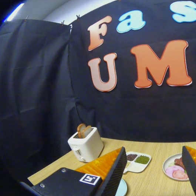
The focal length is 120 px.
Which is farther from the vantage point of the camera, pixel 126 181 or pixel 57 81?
pixel 57 81

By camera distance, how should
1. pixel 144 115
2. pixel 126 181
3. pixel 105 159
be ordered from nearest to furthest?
1. pixel 105 159
2. pixel 126 181
3. pixel 144 115

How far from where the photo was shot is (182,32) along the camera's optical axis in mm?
481

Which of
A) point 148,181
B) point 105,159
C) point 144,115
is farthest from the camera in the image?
point 144,115

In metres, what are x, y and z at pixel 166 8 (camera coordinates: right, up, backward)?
(0.341, 0.695, -0.505)

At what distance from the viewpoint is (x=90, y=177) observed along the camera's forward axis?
0.08 m

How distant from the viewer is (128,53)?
753 millimetres

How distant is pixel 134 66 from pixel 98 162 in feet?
2.44

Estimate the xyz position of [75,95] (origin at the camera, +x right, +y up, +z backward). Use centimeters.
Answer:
(-23.5, 3.1, -121.9)

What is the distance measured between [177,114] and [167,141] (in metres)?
0.26

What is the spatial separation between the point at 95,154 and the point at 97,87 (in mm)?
600

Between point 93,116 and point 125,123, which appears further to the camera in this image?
point 93,116

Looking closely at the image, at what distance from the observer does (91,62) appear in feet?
3.32

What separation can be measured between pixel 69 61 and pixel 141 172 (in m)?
1.22

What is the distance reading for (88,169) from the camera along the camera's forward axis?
100 mm

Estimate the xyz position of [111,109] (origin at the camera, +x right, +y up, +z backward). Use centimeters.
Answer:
(10.7, -10.6, -97.4)

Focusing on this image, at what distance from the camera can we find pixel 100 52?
3.038ft

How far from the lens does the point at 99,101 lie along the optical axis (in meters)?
1.04

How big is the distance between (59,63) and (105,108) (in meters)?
0.71

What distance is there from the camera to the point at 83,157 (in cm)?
59.9

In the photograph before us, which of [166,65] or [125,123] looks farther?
[125,123]

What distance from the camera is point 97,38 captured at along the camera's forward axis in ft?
3.06

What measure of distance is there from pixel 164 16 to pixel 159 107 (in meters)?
0.71
